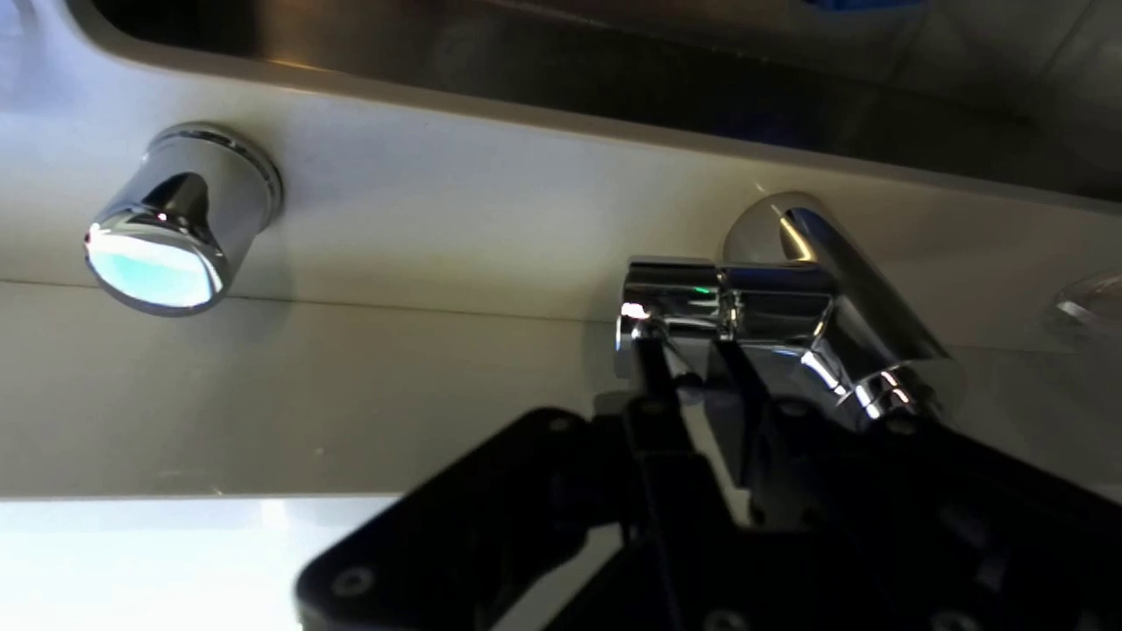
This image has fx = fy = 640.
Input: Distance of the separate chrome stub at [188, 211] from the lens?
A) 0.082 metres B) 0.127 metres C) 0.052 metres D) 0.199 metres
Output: D) 0.199 metres
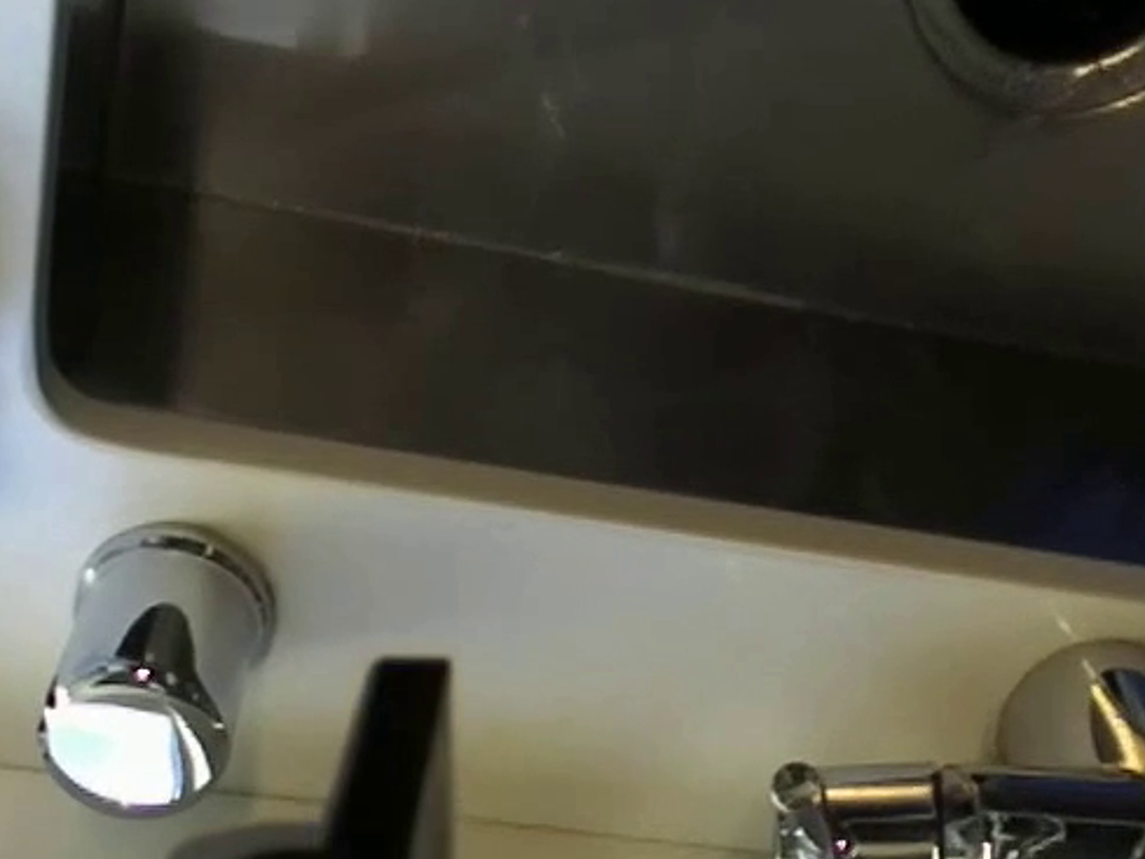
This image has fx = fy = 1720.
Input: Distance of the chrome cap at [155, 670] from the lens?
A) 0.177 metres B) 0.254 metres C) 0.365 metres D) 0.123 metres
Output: C) 0.365 metres
